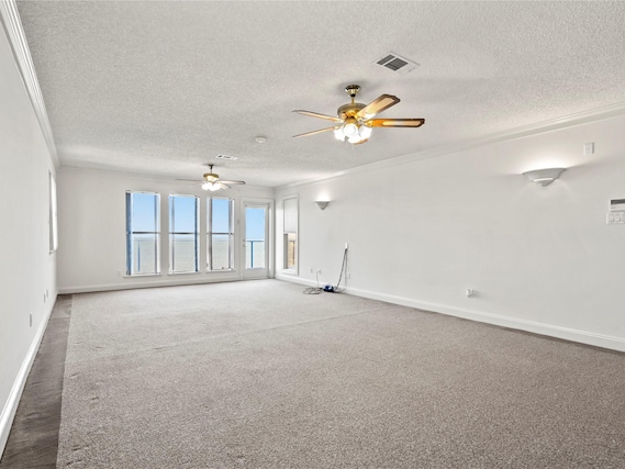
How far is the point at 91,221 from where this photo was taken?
7.09 metres

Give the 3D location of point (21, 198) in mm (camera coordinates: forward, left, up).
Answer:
(2688, 2302, 286)

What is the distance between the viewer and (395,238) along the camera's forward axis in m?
6.30

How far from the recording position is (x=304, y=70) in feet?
9.64

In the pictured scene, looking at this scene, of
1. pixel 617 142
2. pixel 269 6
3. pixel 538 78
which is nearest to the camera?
pixel 269 6

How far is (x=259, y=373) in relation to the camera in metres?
3.03

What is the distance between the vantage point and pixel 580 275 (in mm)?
4136

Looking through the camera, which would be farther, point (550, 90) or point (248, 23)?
point (550, 90)

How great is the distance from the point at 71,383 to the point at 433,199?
519cm

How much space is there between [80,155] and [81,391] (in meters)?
4.72

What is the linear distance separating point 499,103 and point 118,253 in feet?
24.2

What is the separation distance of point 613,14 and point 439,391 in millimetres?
2800

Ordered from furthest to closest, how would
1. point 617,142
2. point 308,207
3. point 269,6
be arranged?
1. point 308,207
2. point 617,142
3. point 269,6

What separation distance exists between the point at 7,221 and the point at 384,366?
3149mm

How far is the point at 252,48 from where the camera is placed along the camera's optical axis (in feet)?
8.52

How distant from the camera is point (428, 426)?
7.44 feet

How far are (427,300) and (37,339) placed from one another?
5231mm

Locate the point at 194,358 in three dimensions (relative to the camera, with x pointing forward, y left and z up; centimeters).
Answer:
(338, 115, -121)

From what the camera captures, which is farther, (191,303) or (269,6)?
(191,303)

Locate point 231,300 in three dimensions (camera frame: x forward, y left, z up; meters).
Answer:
(6.38, 1.50, -1.21)

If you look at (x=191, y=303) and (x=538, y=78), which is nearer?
(x=538, y=78)

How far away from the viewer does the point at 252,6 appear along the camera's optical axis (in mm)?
2121

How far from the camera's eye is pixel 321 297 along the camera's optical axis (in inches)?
270
